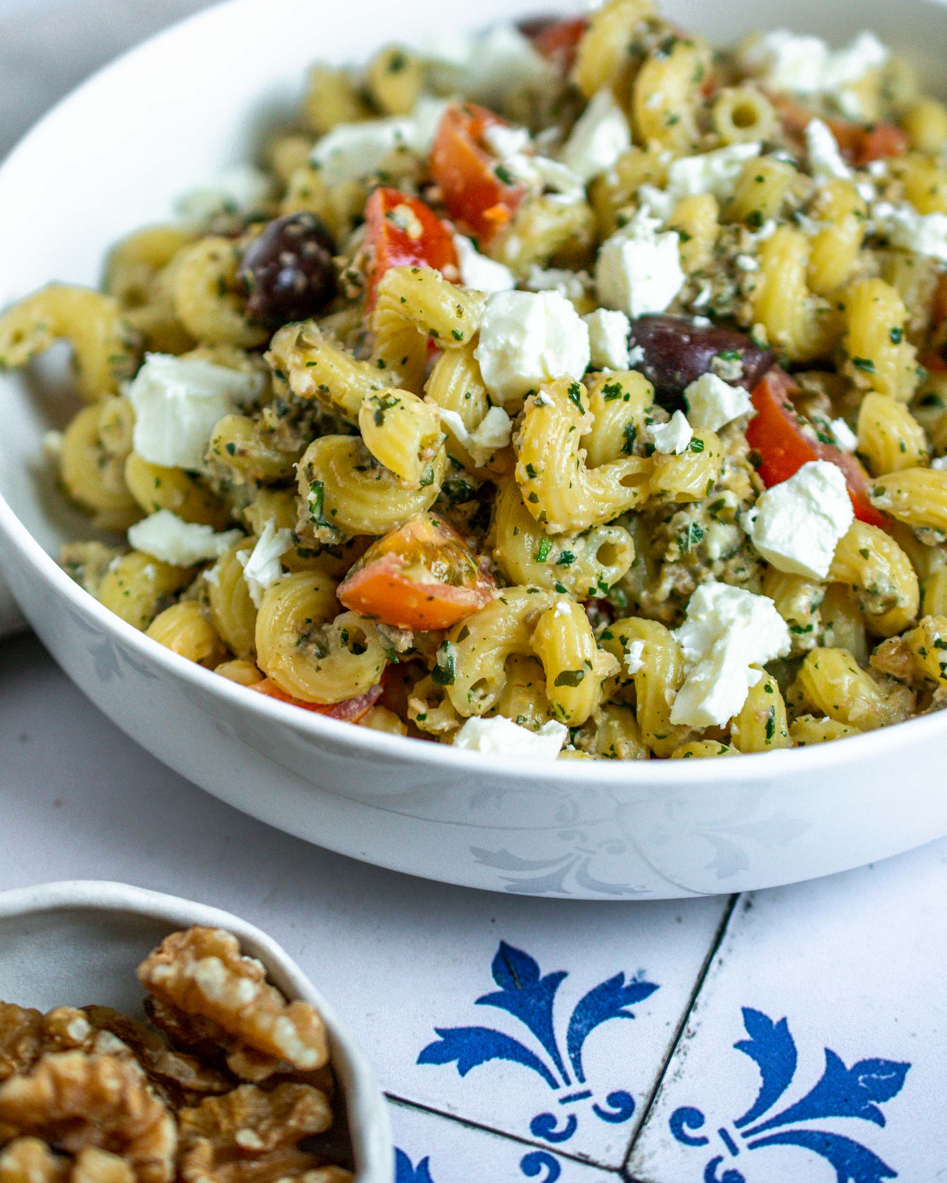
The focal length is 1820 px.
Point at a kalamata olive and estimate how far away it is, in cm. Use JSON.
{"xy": [694, 356], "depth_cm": 32.3}
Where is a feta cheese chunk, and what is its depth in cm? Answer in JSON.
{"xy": [725, 652], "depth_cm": 30.3}
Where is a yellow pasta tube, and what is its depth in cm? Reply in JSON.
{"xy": [568, 467], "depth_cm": 30.0}
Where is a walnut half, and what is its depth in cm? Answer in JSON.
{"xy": [233, 996], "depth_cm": 27.3}
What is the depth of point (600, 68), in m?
0.379
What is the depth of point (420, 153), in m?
0.383
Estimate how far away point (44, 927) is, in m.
0.292
